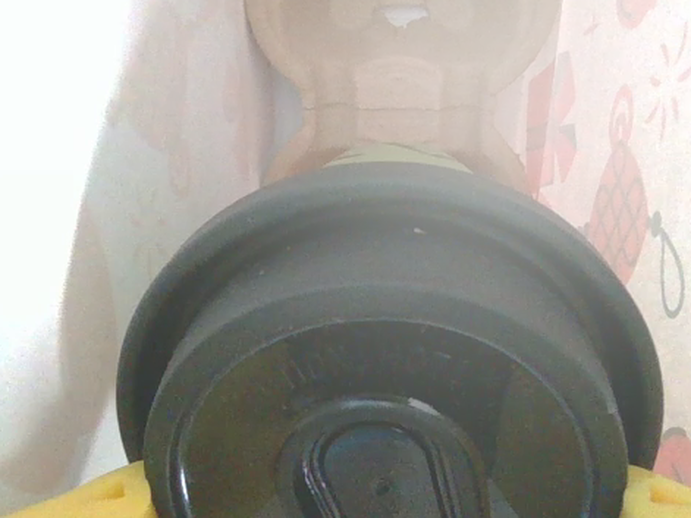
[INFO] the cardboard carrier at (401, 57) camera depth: 205 mm
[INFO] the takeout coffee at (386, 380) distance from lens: 74 mm
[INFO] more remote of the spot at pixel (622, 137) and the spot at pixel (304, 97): the spot at pixel (304, 97)
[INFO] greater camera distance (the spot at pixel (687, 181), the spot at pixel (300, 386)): the spot at pixel (687, 181)
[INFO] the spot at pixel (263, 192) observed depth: 84 mm
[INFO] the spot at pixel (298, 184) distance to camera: 82 mm
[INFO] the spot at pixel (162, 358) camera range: 91 mm
